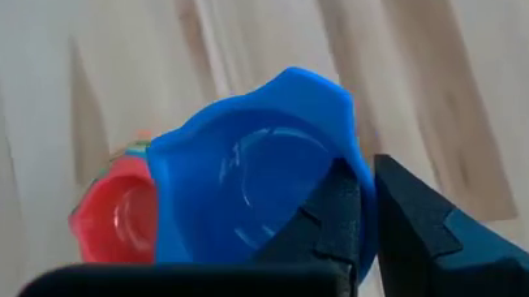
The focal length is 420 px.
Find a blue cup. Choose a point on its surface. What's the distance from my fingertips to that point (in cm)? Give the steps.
Where the fingertips would meet: pixel (367, 173), depth ≈ 10.9 cm
Blue cup: pixel (241, 163), depth ≈ 11.2 cm
Forward = object depth - fingertip depth = 11.2 - 10.9 = 0.3 cm
Right of the fingertips ≈ -3.3 cm
Down from the fingertips ≈ -0.2 cm
Straight-line distance = sqrt(forward^2 + right^2 + down^2) = sqrt(0.3^2 + (-3.3)^2 + (-0.2)^2) = 3.3 cm
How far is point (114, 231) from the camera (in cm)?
25.7
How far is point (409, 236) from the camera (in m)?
0.067
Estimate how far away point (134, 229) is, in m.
0.260
